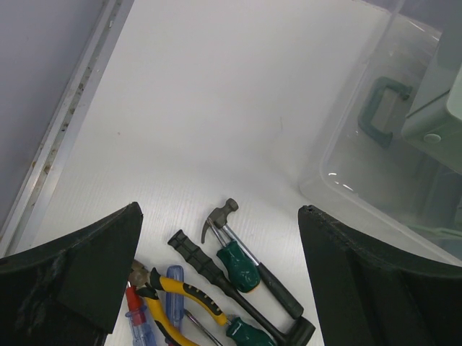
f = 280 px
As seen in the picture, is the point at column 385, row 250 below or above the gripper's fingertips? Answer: below
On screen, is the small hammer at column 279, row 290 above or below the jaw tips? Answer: below
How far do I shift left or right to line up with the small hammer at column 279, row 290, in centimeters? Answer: 6.3 centimeters right
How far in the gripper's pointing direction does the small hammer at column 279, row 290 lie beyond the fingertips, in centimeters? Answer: 3.2 centimeters
